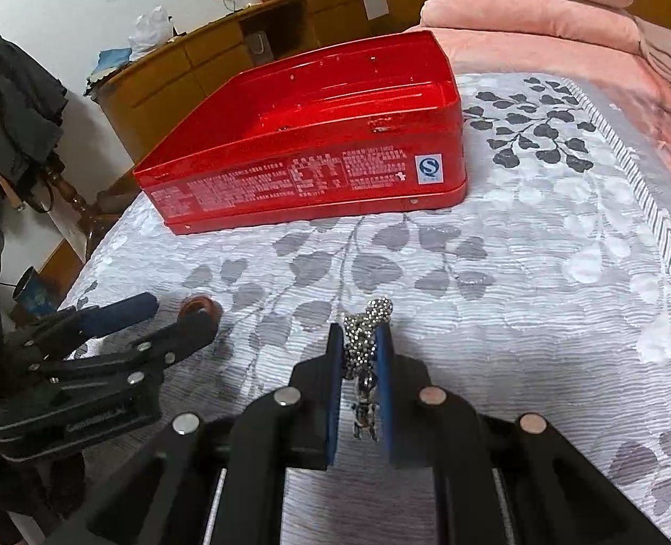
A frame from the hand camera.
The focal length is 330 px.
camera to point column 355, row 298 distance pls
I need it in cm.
16.9 cm
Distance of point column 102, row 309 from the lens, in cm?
17.2 cm
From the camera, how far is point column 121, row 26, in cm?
115.2 cm
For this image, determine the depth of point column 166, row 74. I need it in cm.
120.0 cm
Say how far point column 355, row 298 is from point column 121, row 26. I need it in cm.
210.2 cm
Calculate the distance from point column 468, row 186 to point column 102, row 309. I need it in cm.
25.2 cm
